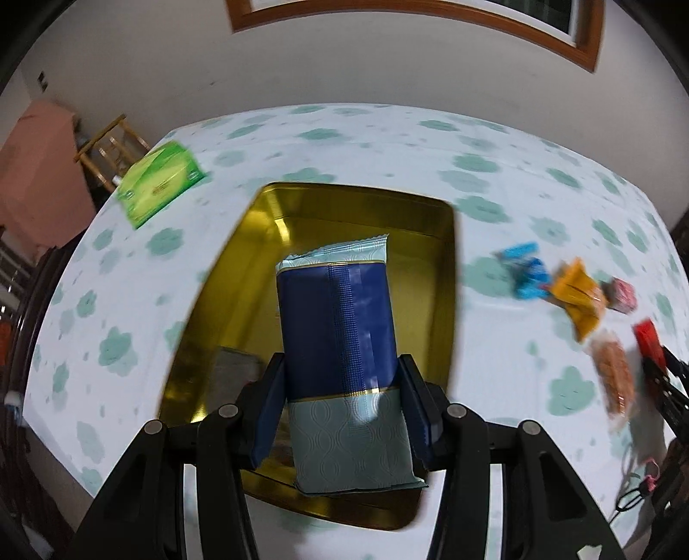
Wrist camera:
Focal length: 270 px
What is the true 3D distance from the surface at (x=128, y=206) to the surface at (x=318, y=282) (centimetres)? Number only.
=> 35.5
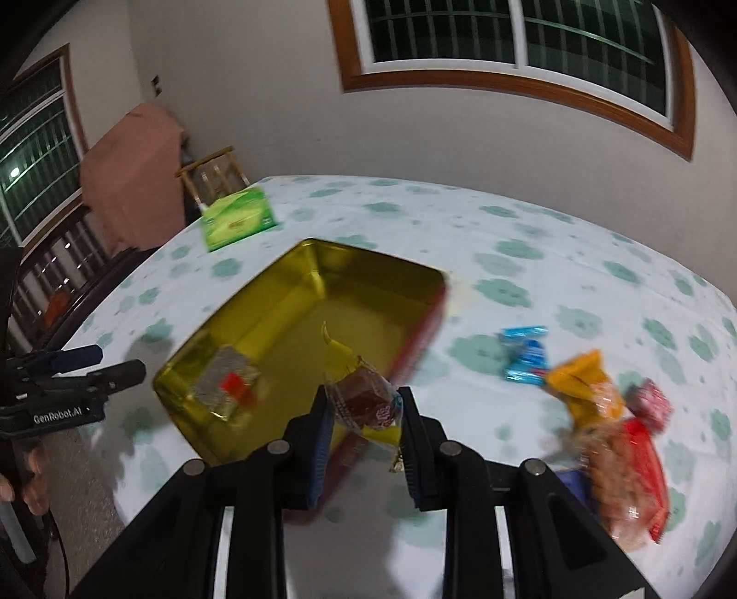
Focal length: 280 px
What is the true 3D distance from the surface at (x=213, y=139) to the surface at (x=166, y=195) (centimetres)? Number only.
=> 53.0
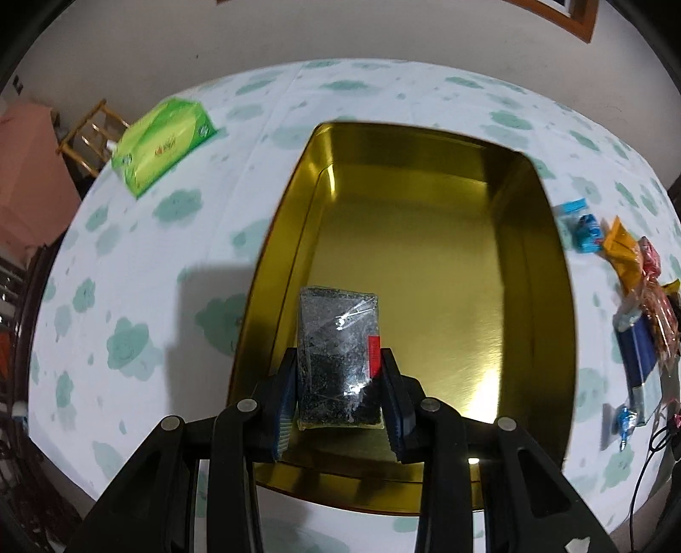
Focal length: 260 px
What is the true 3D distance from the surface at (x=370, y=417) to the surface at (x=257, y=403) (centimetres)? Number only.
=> 4.9
